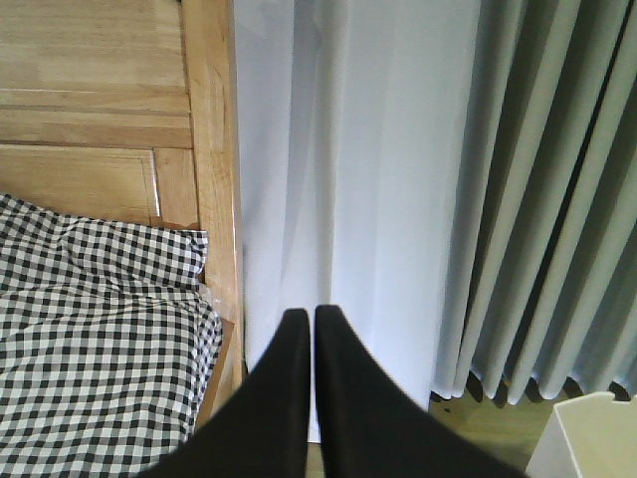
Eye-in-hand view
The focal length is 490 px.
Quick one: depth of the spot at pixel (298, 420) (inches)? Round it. That's 3in.
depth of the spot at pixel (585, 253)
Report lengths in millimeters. Around 1113mm.
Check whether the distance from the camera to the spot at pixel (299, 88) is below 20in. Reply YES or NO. NO.
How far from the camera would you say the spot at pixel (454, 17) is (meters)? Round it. Roughly 0.80m from the viewpoint.
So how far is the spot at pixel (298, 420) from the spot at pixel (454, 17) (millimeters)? Roughly 844mm.
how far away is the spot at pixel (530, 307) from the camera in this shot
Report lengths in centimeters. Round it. The depth is 116cm.
